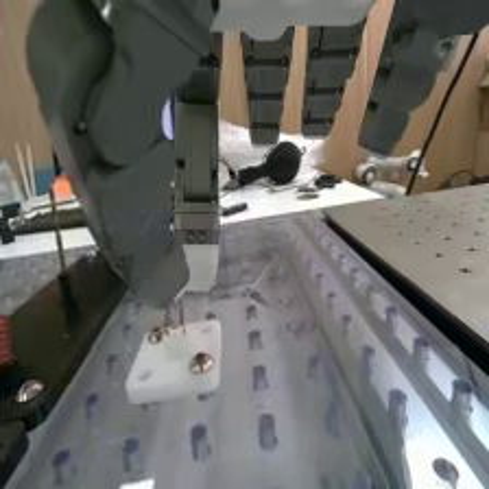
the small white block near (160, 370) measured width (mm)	40
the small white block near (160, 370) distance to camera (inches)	5.2
